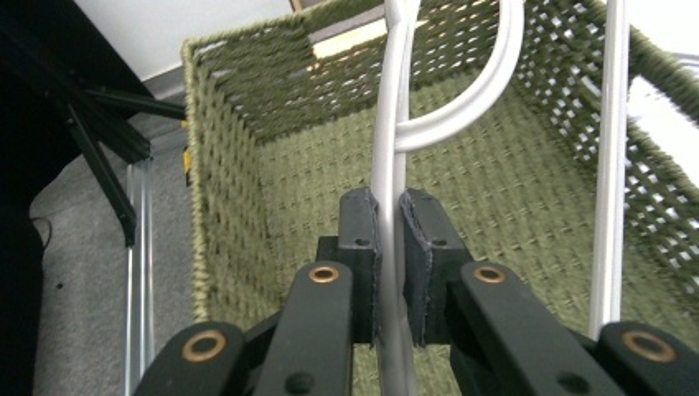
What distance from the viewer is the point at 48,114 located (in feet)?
3.394

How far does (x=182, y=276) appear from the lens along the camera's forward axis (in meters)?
1.009

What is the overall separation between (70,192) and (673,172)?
5.150 ft

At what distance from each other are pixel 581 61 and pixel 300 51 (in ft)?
0.668

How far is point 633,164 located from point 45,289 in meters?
1.424

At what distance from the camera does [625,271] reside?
0.233 metres

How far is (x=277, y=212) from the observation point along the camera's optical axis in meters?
0.310

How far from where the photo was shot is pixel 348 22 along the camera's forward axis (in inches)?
12.13

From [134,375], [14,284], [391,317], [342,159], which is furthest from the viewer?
[14,284]

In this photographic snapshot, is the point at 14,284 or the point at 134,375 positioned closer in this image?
the point at 134,375

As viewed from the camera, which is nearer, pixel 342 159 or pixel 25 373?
pixel 342 159

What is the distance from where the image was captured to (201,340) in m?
0.060

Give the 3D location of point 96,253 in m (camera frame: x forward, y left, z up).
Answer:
(1.101, 0.786, -0.171)

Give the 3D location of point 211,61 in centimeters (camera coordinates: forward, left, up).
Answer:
(27.4, 10.6, 10.5)

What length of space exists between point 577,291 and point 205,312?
228mm

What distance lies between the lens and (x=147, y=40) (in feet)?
3.857

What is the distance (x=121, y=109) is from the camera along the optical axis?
3.798ft

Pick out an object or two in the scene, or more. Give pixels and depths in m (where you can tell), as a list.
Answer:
- hanger (394, 141)
- open basket (238, 149): 0.289 m
